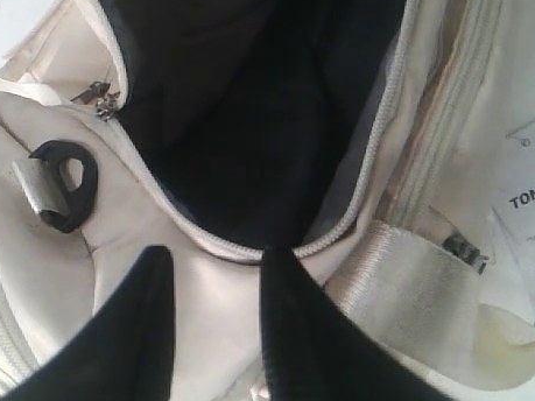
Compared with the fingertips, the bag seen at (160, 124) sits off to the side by 0.032 m to the left.
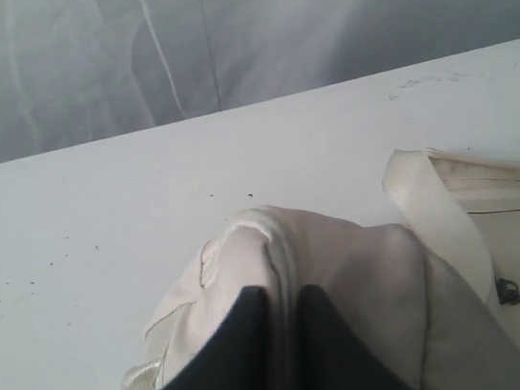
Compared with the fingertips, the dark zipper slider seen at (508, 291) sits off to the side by 0.143 m to the right.
